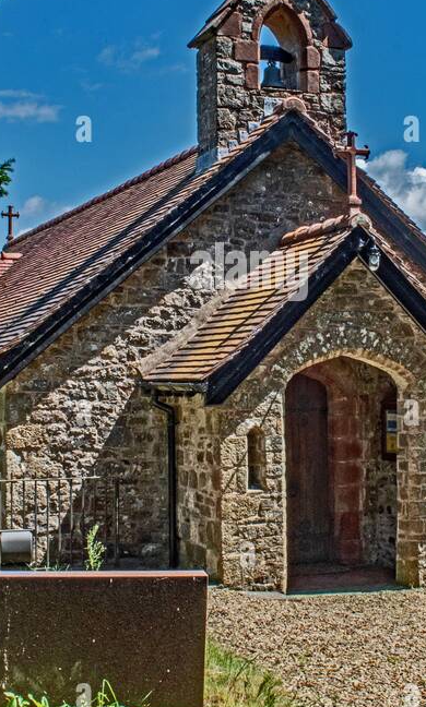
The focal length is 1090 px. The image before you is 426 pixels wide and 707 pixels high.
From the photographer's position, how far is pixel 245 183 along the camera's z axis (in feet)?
47.1

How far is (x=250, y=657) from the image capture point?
8.79 metres

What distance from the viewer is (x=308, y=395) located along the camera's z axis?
1450 centimetres

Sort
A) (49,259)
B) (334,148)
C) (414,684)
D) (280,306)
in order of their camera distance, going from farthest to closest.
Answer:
(49,259)
(334,148)
(280,306)
(414,684)

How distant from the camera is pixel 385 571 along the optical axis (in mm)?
13714

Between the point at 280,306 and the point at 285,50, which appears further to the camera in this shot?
the point at 285,50

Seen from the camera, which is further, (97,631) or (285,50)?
(285,50)

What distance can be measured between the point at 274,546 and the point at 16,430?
3466mm

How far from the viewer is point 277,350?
1214 centimetres

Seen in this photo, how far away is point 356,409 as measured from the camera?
1426 centimetres

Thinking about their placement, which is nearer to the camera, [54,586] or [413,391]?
[54,586]

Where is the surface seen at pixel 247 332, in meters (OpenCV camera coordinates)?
(0.39, -0.24, 12.32)

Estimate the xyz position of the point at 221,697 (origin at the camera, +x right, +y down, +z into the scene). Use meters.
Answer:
(0.05, 2.18, 6.93)

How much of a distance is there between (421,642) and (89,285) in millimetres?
5955

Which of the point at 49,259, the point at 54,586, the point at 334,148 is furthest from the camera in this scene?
the point at 49,259

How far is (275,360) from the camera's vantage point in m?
12.1

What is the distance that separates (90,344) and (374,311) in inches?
141

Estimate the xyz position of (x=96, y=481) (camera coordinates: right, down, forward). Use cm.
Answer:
(-144, 159, 1360)

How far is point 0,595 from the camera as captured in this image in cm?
642

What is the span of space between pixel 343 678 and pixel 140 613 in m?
2.40

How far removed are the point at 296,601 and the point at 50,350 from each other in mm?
4329

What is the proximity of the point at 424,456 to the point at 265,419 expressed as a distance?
6.72 feet

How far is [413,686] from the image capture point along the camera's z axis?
811 centimetres
